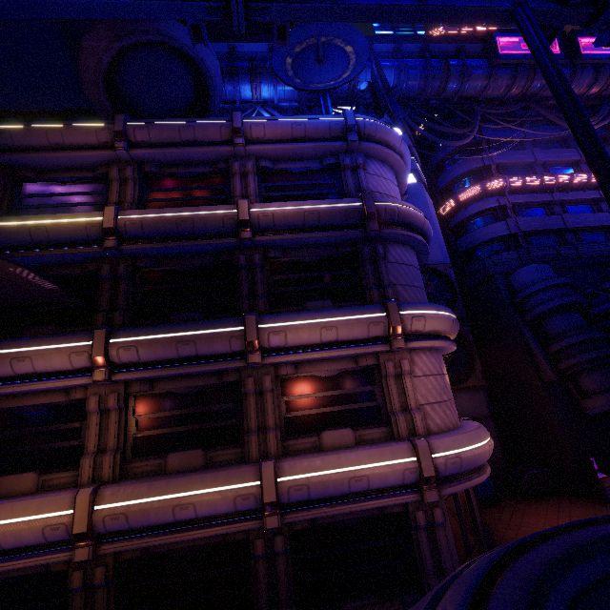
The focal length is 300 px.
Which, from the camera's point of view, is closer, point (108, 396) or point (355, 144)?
point (108, 396)

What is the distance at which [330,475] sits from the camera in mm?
9094

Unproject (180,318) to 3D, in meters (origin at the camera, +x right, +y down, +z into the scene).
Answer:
(-4.56, 0.51, 11.18)

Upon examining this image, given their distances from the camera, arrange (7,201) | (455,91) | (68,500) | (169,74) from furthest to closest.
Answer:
1. (455,91)
2. (169,74)
3. (7,201)
4. (68,500)

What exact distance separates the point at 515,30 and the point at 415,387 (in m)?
33.4

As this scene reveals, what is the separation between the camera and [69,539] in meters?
8.48

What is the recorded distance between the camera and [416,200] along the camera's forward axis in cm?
2392

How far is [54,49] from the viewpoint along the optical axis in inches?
579

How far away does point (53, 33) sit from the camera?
14141mm

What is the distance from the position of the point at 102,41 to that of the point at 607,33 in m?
14.9

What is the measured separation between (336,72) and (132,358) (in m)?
16.3

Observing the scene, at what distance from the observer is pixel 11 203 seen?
490 inches

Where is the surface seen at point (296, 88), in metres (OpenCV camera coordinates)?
(-0.40, -10.60, 14.91)

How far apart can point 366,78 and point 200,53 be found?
17.5 metres

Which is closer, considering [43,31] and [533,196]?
[43,31]

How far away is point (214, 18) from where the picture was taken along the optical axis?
3756 millimetres

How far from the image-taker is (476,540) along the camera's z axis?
11570 millimetres

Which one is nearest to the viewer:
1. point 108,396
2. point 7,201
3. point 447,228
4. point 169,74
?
point 108,396

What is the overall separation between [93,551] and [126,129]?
14740 millimetres

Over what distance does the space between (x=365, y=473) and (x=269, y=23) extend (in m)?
55.6

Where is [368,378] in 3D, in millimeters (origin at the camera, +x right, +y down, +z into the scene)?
(2364, 2755, 11375)

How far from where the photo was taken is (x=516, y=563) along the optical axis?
173cm
